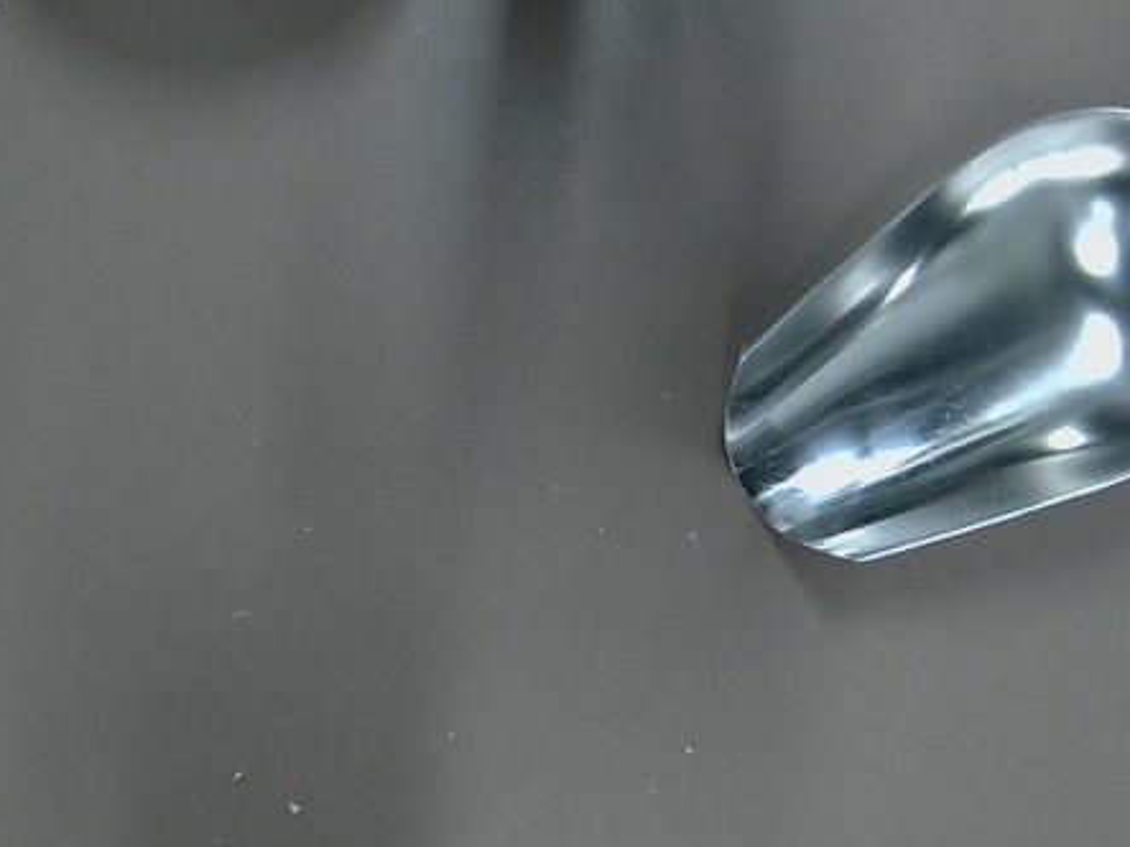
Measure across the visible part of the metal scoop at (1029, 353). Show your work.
Physical size ≈ 9.5 cm
Endpoints: (956, 169), (1085, 491)
Apparent size = √((1085 − 956)² + (491 − 169)²) = 347 px
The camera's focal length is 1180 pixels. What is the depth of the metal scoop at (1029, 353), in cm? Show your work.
Distance = focal length × physical size / apparent size = 1180 × 9.5 / 347 = 32.3 cm
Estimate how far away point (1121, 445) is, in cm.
32.2
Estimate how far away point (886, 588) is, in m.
0.350
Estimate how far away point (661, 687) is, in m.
0.350
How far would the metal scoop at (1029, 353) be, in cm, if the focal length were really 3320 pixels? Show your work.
Distance = focal length × physical size / apparent size = 3320 × 9.5 / 347 = 90.9 cm
